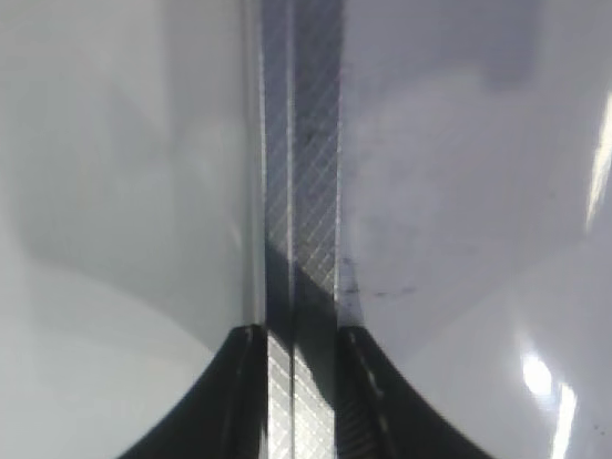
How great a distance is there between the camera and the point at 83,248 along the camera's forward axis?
10.9cm

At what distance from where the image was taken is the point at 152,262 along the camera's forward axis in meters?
0.113

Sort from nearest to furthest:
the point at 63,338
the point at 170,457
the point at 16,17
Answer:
the point at 170,457, the point at 16,17, the point at 63,338

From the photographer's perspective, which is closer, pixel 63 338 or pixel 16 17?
pixel 16 17

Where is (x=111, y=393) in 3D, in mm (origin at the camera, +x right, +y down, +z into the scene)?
(-43, 36, 120)

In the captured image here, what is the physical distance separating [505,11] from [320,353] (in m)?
0.078

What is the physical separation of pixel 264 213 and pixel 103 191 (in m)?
0.032

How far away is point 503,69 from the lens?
11.0 cm

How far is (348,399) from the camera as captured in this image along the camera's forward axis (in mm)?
97

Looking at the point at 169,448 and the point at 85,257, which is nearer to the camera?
the point at 169,448

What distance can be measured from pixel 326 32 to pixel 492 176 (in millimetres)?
47

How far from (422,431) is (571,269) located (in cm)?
7.1

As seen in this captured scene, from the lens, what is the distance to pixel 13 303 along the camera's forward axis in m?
0.109

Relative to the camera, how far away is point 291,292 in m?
0.114

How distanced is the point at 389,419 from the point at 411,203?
4.9 centimetres

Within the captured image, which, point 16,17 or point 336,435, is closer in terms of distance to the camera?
point 16,17

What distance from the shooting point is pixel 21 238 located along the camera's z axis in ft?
0.345

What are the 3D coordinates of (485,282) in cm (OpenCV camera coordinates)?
(4.1, 1.2, 12.6)

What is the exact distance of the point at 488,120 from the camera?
0.370ft

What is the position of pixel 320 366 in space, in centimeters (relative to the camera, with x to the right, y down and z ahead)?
(0.3, 3.0, 12.1)

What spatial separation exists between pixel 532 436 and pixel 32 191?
13.3 cm

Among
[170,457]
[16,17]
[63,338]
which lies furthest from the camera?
[63,338]

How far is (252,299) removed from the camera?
120 mm
